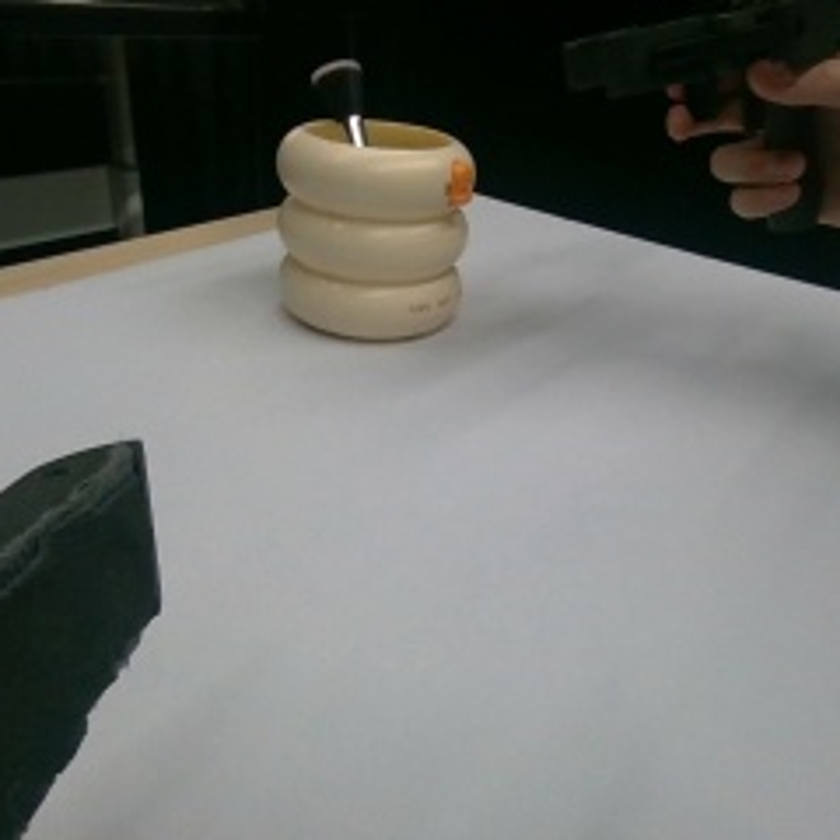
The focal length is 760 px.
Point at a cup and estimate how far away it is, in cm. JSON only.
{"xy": [372, 222], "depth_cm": 37.1}
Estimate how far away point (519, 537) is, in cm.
27.8
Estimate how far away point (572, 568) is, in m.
0.266
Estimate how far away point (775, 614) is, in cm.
25.7
